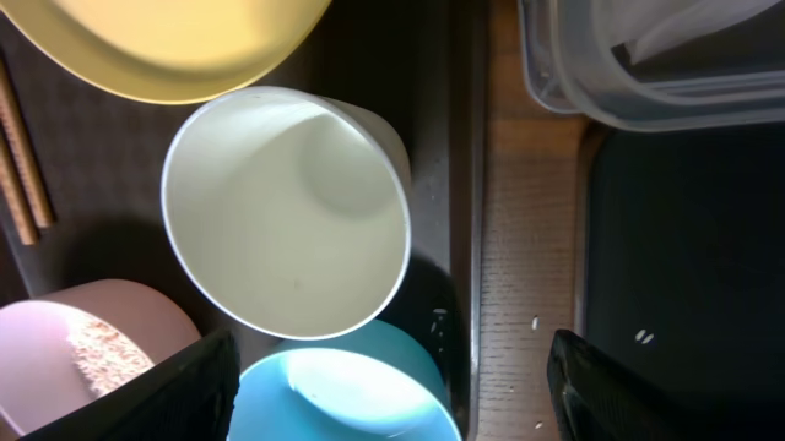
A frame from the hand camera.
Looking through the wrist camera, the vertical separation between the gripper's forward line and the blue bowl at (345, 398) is 12.7 centimeters down.
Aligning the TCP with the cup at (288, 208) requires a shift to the left.
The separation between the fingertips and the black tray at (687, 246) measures 16.1 centimeters.
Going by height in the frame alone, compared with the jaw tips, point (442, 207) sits higher.
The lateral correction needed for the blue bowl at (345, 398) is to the left.
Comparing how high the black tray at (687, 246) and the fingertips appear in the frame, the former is higher.
